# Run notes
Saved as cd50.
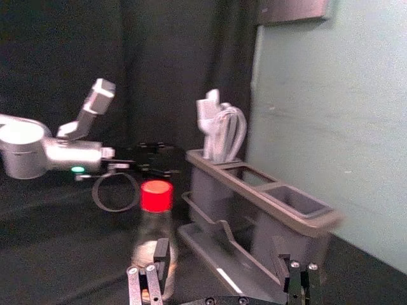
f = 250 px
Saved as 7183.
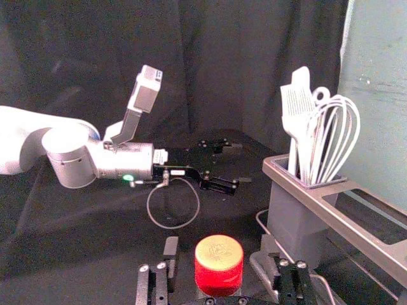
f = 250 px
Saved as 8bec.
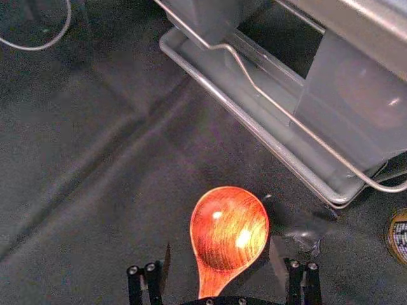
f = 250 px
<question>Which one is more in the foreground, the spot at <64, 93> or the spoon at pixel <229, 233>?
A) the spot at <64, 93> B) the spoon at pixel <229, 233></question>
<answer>B)</answer>
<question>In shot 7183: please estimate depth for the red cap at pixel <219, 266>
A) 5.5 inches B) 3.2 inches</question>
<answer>A)</answer>
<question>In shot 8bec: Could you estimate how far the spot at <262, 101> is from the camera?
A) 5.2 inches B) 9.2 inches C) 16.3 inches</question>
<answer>B)</answer>
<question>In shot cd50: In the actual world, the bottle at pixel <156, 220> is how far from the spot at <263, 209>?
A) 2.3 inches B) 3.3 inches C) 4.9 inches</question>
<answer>C)</answer>
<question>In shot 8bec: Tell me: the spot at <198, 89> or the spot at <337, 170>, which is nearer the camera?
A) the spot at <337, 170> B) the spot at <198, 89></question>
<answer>A)</answer>
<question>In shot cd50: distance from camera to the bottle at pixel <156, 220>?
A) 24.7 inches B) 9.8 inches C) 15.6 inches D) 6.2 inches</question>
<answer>B)</answer>
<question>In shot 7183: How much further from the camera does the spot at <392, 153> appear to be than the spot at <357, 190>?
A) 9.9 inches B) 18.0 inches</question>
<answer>B)</answer>
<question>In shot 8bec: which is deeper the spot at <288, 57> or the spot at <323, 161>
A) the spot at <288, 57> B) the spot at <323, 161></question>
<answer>A)</answer>
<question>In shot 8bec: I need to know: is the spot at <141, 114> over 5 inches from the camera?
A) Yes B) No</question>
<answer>A)</answer>
